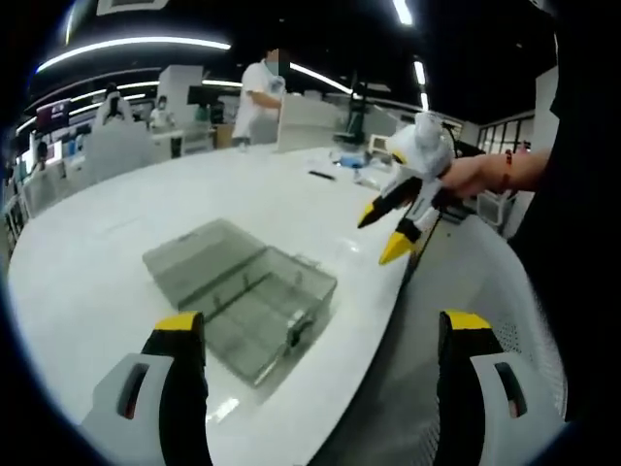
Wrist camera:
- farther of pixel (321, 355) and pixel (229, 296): pixel (229, 296)
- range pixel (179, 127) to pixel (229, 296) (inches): 131
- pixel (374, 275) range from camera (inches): 13
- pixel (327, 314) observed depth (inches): 10
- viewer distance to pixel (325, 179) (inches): 31
